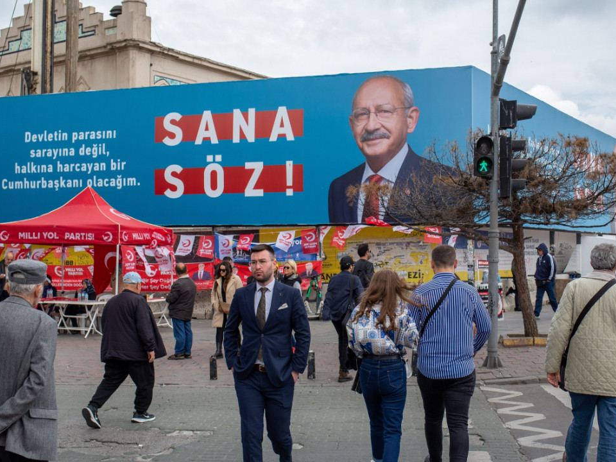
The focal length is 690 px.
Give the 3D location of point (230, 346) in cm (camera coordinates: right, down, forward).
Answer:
(-59, 88, 527)

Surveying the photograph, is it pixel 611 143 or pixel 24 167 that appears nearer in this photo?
pixel 24 167

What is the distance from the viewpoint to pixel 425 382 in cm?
494

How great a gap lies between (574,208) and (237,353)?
8458 mm

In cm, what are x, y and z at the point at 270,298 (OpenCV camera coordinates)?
(-28, 51, 523)

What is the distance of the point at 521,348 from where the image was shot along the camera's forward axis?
1205cm

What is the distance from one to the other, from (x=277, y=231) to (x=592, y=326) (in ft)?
51.5

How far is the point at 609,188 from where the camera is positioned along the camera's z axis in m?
11.8

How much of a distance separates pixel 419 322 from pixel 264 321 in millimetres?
1157

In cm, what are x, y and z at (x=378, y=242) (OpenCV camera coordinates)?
(199, 34, 1934)

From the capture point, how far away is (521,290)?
12.2 metres

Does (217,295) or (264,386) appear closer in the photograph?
(264,386)

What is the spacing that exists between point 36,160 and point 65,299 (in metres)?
9.55

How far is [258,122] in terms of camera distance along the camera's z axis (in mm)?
20911

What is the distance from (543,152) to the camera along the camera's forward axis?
12275 millimetres

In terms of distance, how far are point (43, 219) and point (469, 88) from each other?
11570mm

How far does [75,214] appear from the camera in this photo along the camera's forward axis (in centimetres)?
1495

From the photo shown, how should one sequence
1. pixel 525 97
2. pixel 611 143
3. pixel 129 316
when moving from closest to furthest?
1. pixel 129 316
2. pixel 525 97
3. pixel 611 143

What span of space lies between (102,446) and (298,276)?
542cm

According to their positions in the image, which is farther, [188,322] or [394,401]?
[188,322]

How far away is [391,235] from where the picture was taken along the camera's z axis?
62.9 ft

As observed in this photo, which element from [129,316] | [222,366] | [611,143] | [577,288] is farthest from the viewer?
[611,143]

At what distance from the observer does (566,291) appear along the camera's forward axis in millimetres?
4769
